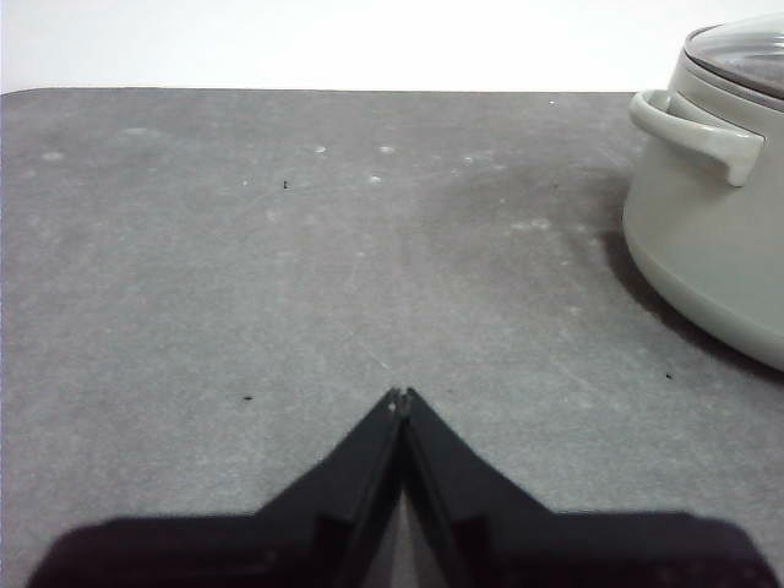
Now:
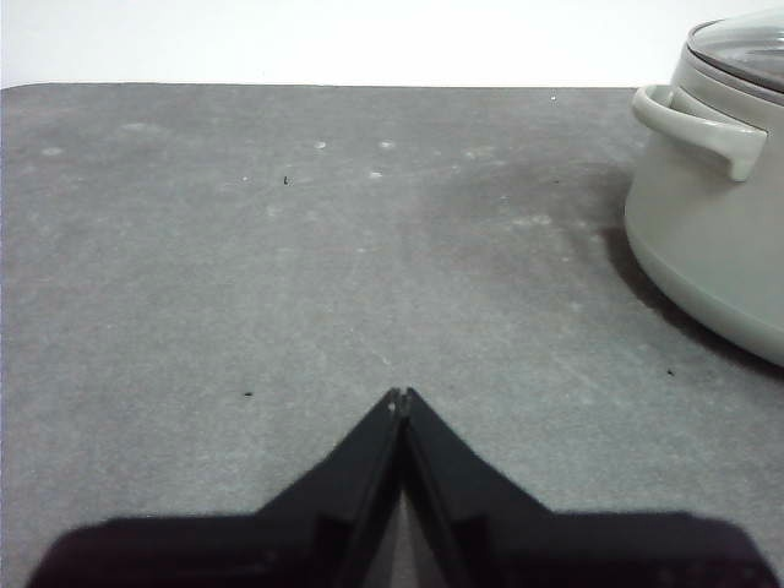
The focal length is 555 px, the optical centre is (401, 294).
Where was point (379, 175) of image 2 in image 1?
[378, 180]
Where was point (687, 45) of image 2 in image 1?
[685, 51]
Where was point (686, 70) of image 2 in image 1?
[683, 75]
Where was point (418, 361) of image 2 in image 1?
[417, 365]
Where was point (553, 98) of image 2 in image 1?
[551, 103]
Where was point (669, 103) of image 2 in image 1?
[666, 108]
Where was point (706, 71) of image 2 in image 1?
[703, 77]
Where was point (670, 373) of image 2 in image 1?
[669, 376]
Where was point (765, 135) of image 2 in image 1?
[761, 140]
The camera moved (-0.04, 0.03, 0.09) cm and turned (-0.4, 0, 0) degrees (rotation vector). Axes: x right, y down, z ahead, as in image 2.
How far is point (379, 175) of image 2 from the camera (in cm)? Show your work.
Match in image 1: (378, 180)
Lens distortion: small
Corrected for the turn = (378, 180) rotated by (0.4, 0, 0) degrees = (378, 176)
Parallax in x = 378 - 379 = -1 px, too small to triangulate
Depth by eye ≈ 48.1 cm
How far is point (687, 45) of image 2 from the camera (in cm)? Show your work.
Match in image 1: (685, 51)
Lens distortion: small
Corrected for the turn = (685, 51) rotated by (0.4, 0, 0) degrees = (686, 46)
Parallax in x = 686 - 687 = -1 px, too small to triangulate
Depth by eye ≈ 30.9 cm
